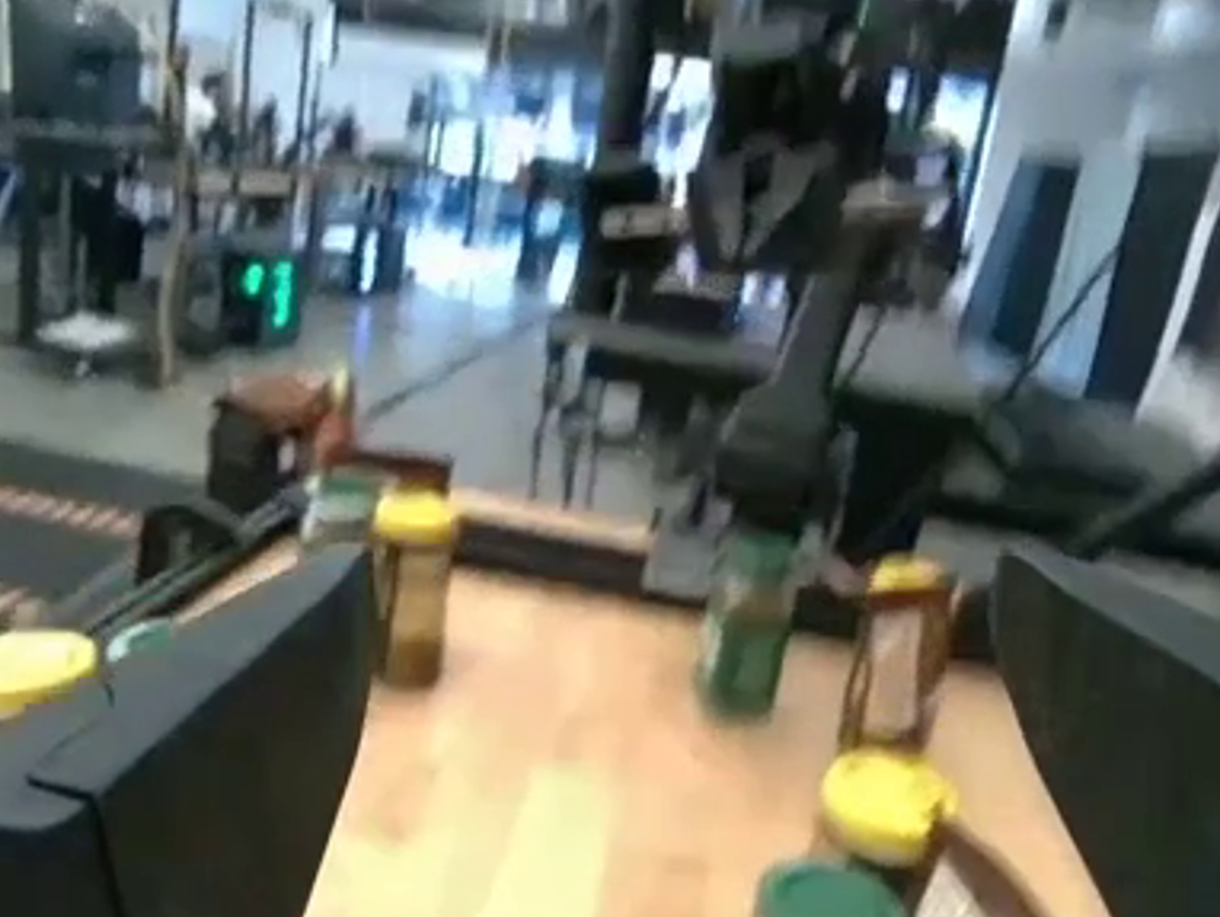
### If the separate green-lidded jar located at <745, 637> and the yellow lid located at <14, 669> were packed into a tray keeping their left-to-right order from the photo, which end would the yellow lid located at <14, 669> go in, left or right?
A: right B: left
B

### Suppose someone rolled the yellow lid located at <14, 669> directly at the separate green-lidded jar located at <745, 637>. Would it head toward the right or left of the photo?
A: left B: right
B

